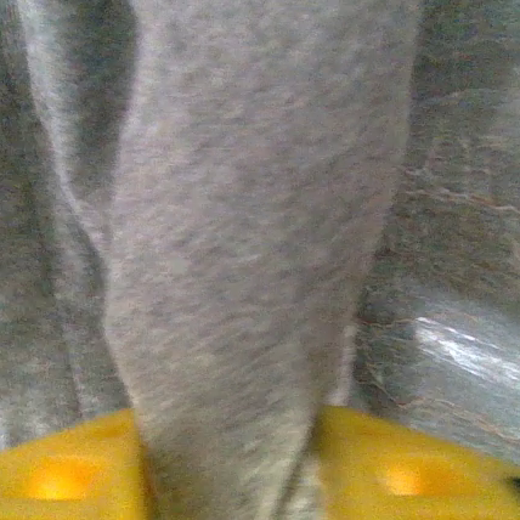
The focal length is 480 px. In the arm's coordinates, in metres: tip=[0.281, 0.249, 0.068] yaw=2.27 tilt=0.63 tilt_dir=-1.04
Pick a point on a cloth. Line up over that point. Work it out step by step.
Cloth: at (148, 150)
Spot straight below the gripper: (237, 427)
Offset right in the image ≈ -0.022 m
Offset up in the image ≈ 0.052 m
Image right, in the arm's axes = (cos(yaw), sin(yaw)) = (cos(2.27), sin(2.27)) = (-0.644, 0.765)
Image up, in the arm's axes = (-sin(yaw), cos(yaw)) = (-0.765, -0.644)
Move = offset right × image right + offset up × image up = -0.022 × (-0.644, 0.765) + 0.052 × (-0.765, -0.644) = (-0.026, -0.050) m
New position = tip + move = (0.281, 0.249) + (-0.026, -0.050) = (0.255, 0.199) m
Distance to move = √((-0.026)² + (-0.050)²) = 0.056 m
Already lined up (within 0.02 m)? 0.056 ≥ 0.02, so no
